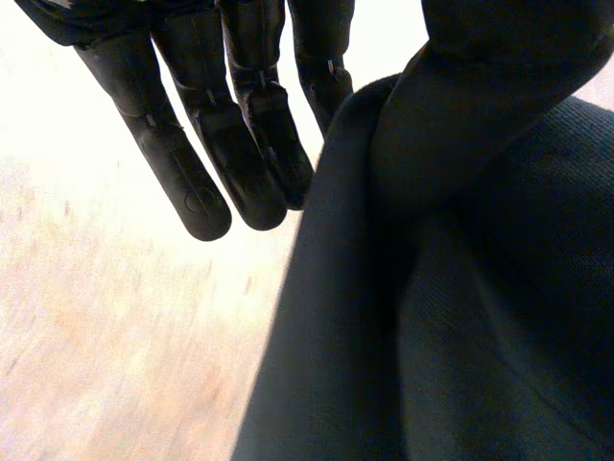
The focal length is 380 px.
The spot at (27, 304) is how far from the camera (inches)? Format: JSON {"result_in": 19.3}
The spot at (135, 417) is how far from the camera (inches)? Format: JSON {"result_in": 17.8}
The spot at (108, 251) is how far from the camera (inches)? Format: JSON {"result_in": 20.8}
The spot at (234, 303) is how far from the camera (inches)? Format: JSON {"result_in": 20.3}
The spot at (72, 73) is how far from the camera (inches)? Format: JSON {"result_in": 25.3}
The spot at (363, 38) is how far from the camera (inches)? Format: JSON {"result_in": 29.5}
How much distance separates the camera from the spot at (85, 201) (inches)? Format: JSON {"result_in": 21.8}
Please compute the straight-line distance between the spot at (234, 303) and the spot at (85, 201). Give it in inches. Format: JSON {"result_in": 10.7}
